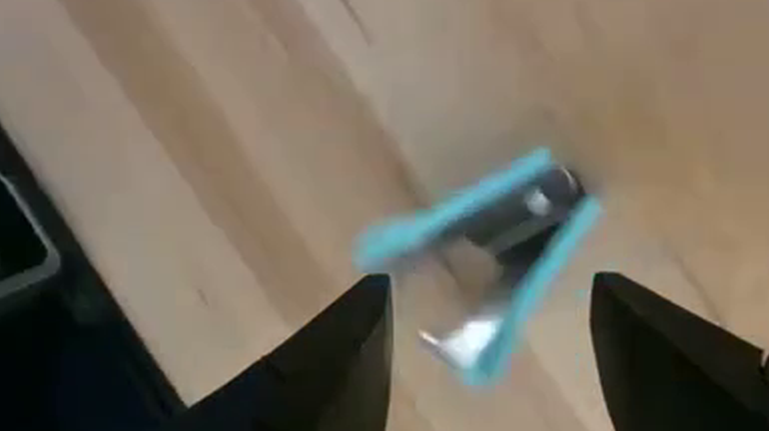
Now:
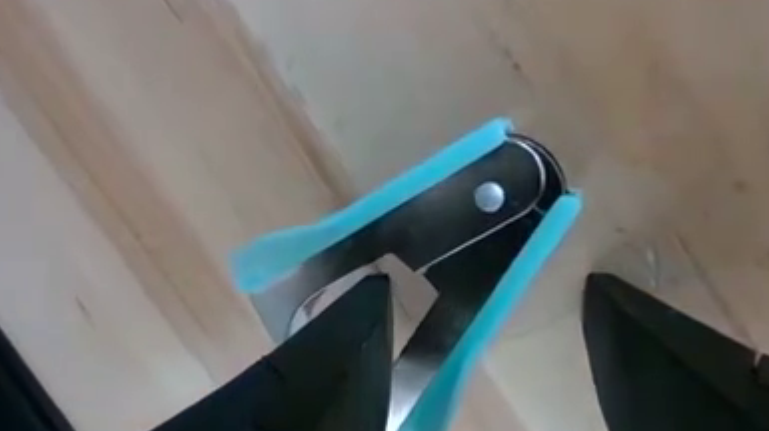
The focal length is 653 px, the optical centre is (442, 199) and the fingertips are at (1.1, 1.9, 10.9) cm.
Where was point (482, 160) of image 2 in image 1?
[531, 178]
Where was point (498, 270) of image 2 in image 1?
[535, 253]
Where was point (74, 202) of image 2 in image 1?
[205, 210]
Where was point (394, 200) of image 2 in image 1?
[468, 204]
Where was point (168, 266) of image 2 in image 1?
[278, 260]
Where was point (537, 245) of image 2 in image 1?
[566, 235]
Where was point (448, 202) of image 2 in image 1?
[507, 206]
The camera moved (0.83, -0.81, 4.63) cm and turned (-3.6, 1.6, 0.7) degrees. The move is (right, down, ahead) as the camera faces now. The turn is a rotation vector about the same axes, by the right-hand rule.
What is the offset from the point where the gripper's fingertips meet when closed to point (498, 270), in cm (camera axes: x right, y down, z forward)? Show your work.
Same point in image 1: (535, 253)
Lens distortion: small
Corrected for the turn = (535, 253) rotated by (3.6, -1.6, -0.7) degrees = (517, 211)
Parallax in y = 211 - 270 = -59 px
Pixels from centre = 211 - 199 = 12 px
Depth = (focal length * move down - pixels from centre * move ahead) / parallax = (653 * (-0.81) - 12 * 4.63) / (-59) = (-528.93 - 55.56) / (-59) = -584.49 / (-59) = 9.9 cm
Right of the camera = (x - centre x) * depth / focal length = (498 - 442) * 9.9 / 653 = 0.8 cm
Down from the camera = (y - centre y) * depth / focal length = (270 - 199) * 9.9 / 653 = 1.1 cm
Offset = (right, down, depth) - fingertips = (0.8, 1.1, 9.9) - (1.1, 1.9, 10.9) = (-0.3, -0.8, -1.0) cm
If I closed now, would that point be between the fingertips? maybe
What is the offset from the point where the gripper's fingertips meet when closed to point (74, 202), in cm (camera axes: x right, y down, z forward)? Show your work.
Same point in image 1: (205, 210)
Lens distortion: small
Corrected for the turn = (205, 210) rotated by (3.6, -1.6, -0.7) degrees = (184, 172)
Parallax in x = 184 - 74 = 110 px
Pixels from centre = 184 - 442 = -258 px
Depth = (focal length * move right - pixels from centre * move ahead) / parallax = (653 * 0.83 - (-258) * 4.63) / 110 = (541.99 - (-1194.54)) / 110 = 1736.53 / 110 = 15.8 cm
Right of the camera = (x - centre x) * depth / focal length = (74 - 442) * 15.8 / 653 = -8.9 cm
Down from the camera = (y - centre y) * depth / focal length = (202 - 199) * 15.8 / 653 = 0.1 cm
Offset = (right, down, depth) - fingertips = (-8.9, 0.1, 15.8) - (1.1, 1.9, 10.9) = (-10.0, -1.8, 4.9) cm
If I closed now, would that point be between the fingertips? no
